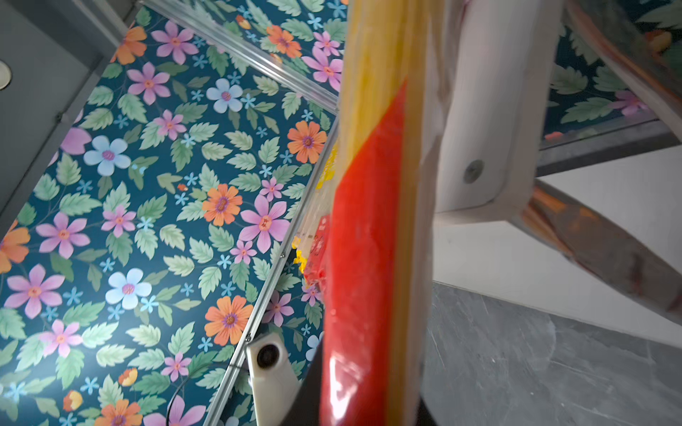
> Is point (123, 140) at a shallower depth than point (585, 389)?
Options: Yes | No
No
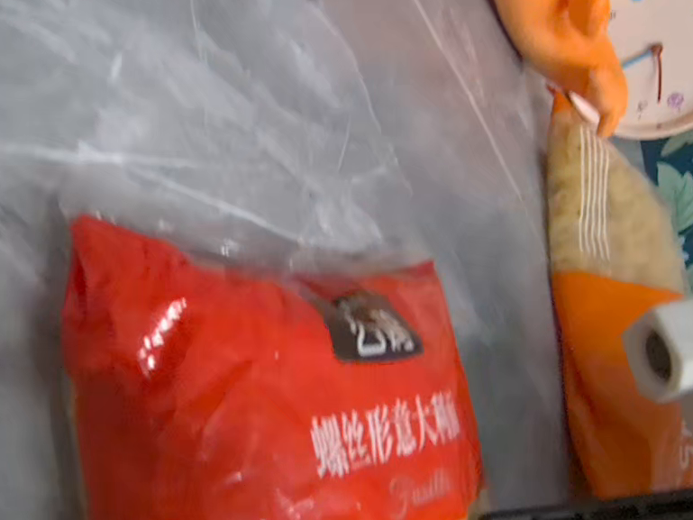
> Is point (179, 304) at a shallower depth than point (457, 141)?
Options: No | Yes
Yes
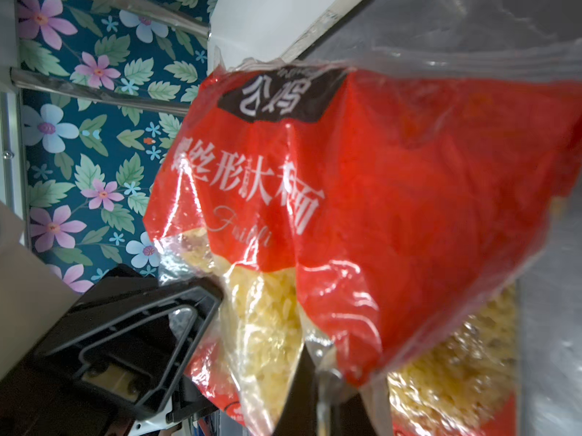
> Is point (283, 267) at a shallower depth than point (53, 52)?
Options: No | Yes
Yes
